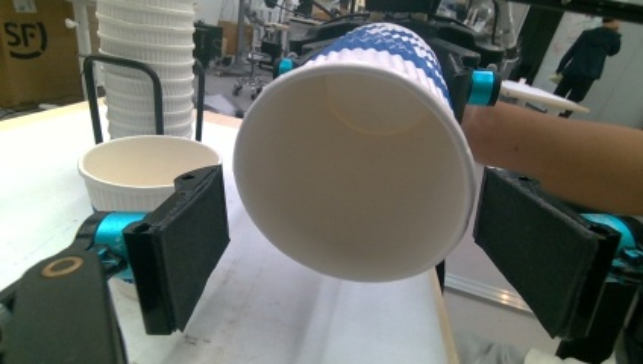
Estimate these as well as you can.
true distance the spot at pixel <243, 342> to the spot at pixel <220, 76> = 3928 mm
more distant: the spot at pixel <352, 331> or the spot at pixel <220, 76> = the spot at pixel <220, 76>
the spot at pixel <178, 311> observed depth = 72 mm
the spot at pixel <20, 18> depth estimate = 1913 mm
